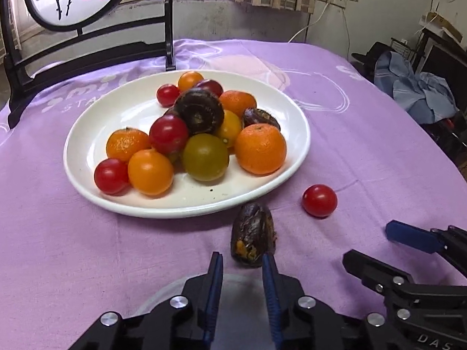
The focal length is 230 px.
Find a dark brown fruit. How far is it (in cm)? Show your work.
Position in the image: (254, 234)
Opposite edges: (251, 266), (257, 202)
Size in pixels = sqrt((257 - 251)^2 + (266 - 202)^2) = 64 px
True size ≈ 4.2 cm
Distance = focal length * true size / size in pixels = 230 * 4.2 / 64 = 15.1 cm
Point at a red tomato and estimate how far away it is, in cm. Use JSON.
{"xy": [320, 201], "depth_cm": 17.9}
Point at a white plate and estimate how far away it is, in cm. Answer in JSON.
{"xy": [132, 105], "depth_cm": 25.4}
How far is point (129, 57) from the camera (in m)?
0.324
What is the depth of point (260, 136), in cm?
18.1
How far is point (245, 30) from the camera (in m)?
0.842
